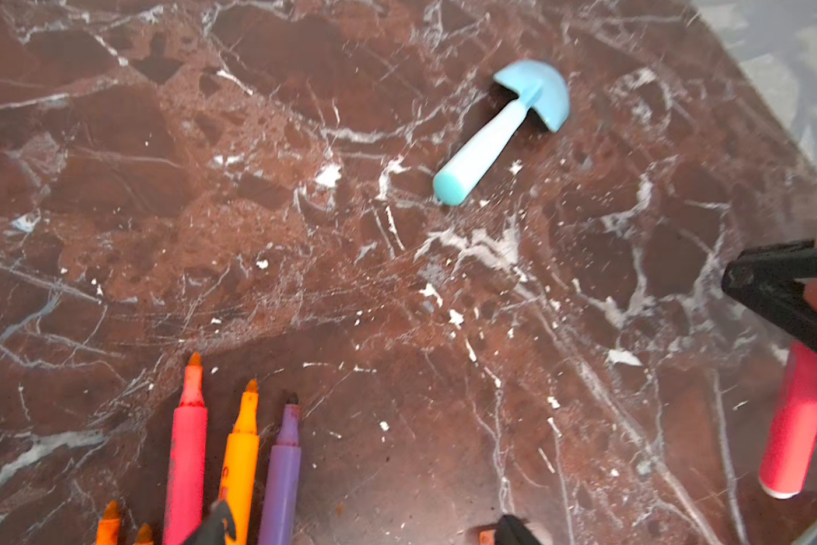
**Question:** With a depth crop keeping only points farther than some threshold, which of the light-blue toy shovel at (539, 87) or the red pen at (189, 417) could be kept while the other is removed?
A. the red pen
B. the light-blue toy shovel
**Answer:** B. the light-blue toy shovel

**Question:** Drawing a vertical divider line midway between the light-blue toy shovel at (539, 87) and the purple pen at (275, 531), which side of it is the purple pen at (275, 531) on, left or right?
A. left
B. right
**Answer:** A. left

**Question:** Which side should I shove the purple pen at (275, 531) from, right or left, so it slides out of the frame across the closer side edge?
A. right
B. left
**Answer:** A. right

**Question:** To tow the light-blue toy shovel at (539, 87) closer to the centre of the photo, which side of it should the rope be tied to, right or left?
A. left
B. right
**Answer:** A. left

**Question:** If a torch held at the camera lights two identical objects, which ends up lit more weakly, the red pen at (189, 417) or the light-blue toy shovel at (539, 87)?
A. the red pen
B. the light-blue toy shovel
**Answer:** B. the light-blue toy shovel

